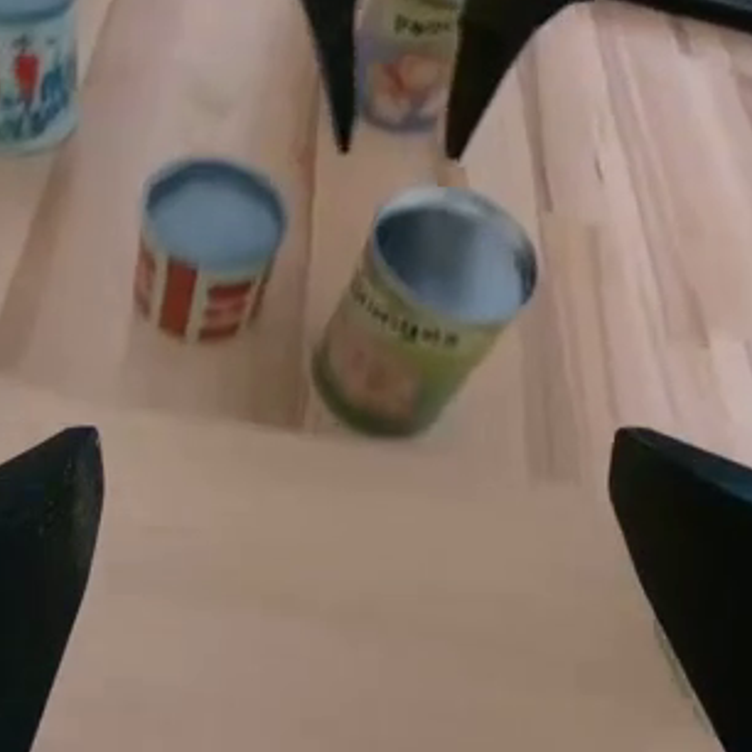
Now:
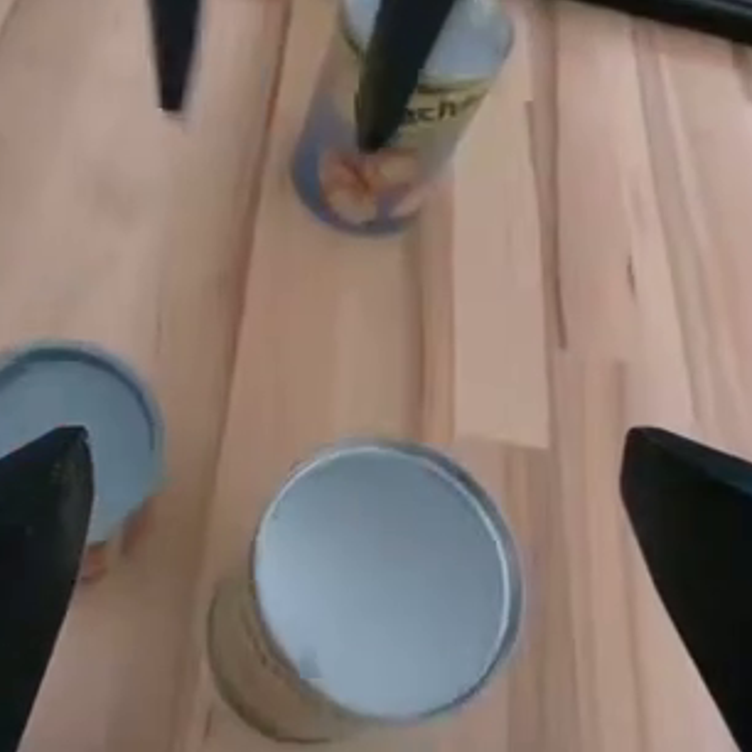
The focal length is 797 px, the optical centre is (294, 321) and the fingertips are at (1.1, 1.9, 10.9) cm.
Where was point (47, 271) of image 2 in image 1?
[170, 149]
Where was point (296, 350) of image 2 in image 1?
[356, 206]
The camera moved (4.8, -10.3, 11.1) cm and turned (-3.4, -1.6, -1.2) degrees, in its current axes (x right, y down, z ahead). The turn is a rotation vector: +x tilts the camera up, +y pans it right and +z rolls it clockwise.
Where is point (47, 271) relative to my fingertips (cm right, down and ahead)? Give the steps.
In image 1: (170, 149)
Lens distortion: small
Without the rotation = (170, 149) rotated by (3.4, 1.6, 1.2) degrees = (195, 97)
Disparity in y = 97 - 271 = -174 px
Pixels from centre = 97 - 321 = -224 px
Depth = (focal length * move down - pixels from centre * move ahead) / disparity = (797 * (-10.3) - (-224) * 11.1) / (-174) = (-8209.1 - (-2486.4)) / (-174) = -5722.7 / (-174) = 32.9 cm
Right of the camera = (x - centre x) * depth / focal length = (47 - 294) * 32.9 / 797 = -10.2 cm
Down from the camera = (y - centre y) * depth / focal length = (271 - 321) * 32.9 / 797 = -2.1 cm
Offset = (right, down, depth) - fingertips = (-10.2, -2.1, 32.9) - (1.1, 1.9, 10.9) = (-11.3, -4.0, 22.0) cm
Between the fingers? no
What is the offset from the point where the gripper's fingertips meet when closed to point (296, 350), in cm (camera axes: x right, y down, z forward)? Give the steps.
In image 1: (356, 206)
Lens distortion: small
Without the rotation = (356, 206) rotated by (3.4, 1.6, 1.2) degrees = (382, 158)
Disparity in y = 158 - 350 = -192 px
Pixels from centre = 158 - 321 = -163 px
Depth = (focal length * move down - pixels from centre * move ahead) / disparity = (797 * (-10.3) - (-163) * 11.1) / (-192) = (-8209.1 - (-1809.3)) / (-192) = -6399.8 / (-192) = 33.3 cm
Right of the camera = (x - centre x) * depth / focal length = (296 - 294) * 33.3 / 797 = 0.1 cm
Down from the camera = (y - centre y) * depth / focal length = (350 - 321) * 33.3 / 797 = 1.2 cm
Offset = (right, down, depth) - fingertips = (0.1, 1.2, 33.3) - (1.1, 1.9, 10.9) = (-1.0, -0.7, 22.4) cm
Between the fingers? no
